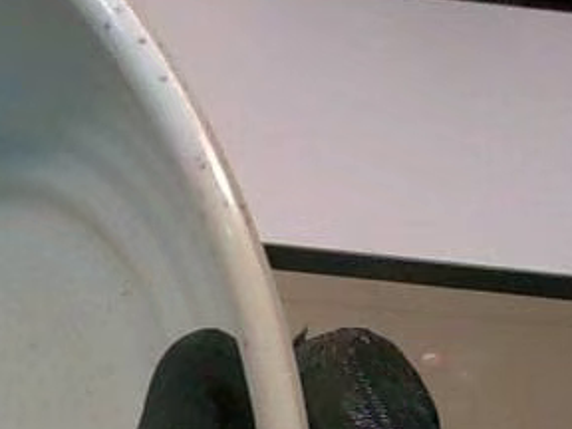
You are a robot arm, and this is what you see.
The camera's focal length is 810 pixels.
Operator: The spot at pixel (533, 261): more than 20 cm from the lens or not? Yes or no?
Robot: Yes
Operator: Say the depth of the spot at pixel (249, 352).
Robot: 6.6 cm
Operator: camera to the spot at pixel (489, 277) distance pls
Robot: 48.1 cm
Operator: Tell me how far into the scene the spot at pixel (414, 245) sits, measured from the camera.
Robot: 46.8 cm
